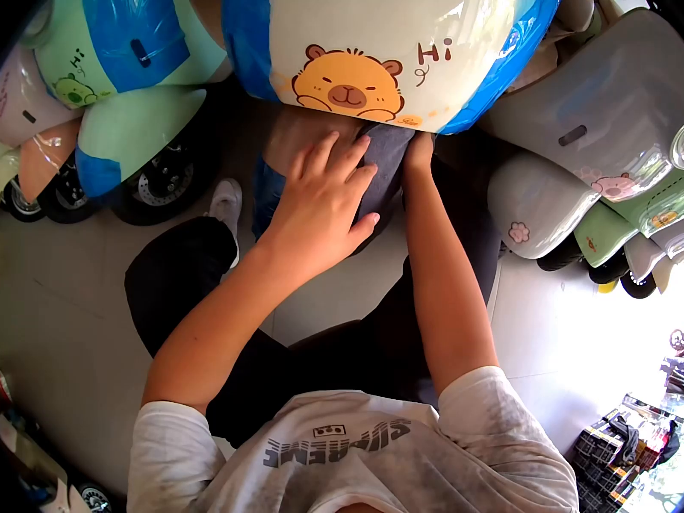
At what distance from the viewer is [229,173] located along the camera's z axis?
0.736 m

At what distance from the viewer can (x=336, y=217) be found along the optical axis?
0.253 meters

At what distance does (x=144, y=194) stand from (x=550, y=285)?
5.134 ft

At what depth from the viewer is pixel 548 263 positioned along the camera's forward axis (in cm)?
76.6

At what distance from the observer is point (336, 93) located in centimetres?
23.0

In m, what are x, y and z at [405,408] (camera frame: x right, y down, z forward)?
(0.092, 0.228, 0.339)

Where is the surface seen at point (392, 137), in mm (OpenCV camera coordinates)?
(67, -161, 326)

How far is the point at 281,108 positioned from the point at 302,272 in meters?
0.260

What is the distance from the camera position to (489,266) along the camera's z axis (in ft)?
1.307

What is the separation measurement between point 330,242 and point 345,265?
74.2cm

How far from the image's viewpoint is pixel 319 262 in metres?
0.250

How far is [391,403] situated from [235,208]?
0.669m

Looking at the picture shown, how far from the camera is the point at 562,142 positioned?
0.979 ft

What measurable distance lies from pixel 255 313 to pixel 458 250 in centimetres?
26.1

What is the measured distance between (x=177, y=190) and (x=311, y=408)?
2.200ft

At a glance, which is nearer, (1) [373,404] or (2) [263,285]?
(2) [263,285]

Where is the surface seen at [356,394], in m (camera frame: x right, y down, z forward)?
(0.020, 0.217, 0.373)

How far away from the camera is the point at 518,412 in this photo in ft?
0.617

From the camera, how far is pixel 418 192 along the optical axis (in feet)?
1.198
